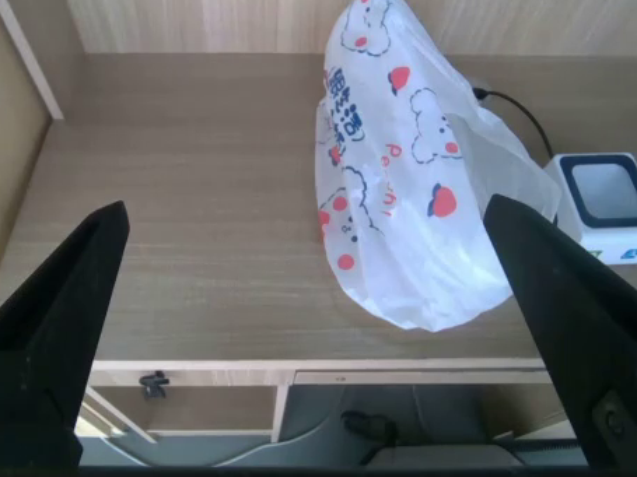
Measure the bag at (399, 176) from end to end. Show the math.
Actual span ≈ 28.8 cm
Edge pixels: (325, 85), (502, 301)
Apparent span = √((502 − 325)² + (301 − 85)²) = 279 px
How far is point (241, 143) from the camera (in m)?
0.591
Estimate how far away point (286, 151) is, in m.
0.585
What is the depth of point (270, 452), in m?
1.032
